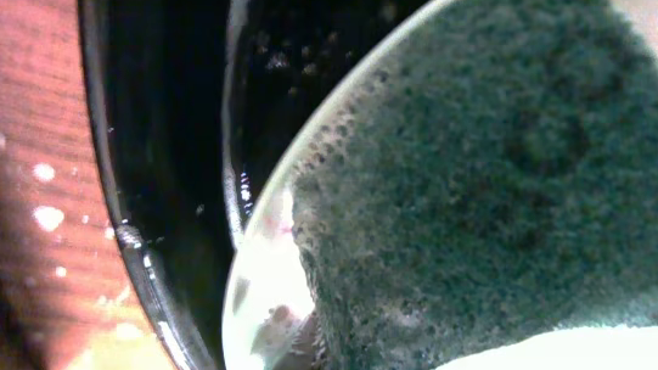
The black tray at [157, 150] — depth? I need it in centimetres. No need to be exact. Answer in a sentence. The estimated depth of the black tray at [157, 150] from the camera is 9 cm.
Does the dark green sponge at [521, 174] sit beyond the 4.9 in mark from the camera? nope
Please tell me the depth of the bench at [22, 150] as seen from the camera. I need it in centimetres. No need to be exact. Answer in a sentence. From where the picture was taken, the bench at [22, 150] is about 8 cm away.
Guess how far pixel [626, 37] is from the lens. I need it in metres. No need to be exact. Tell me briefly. Looking through the camera, pixel [626, 37] is about 0.09 m away.
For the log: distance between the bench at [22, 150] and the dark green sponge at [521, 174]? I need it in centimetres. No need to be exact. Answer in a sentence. Taking depth into account, the bench at [22, 150] and the dark green sponge at [521, 174] are 11 cm apart.
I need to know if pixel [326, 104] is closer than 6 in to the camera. yep
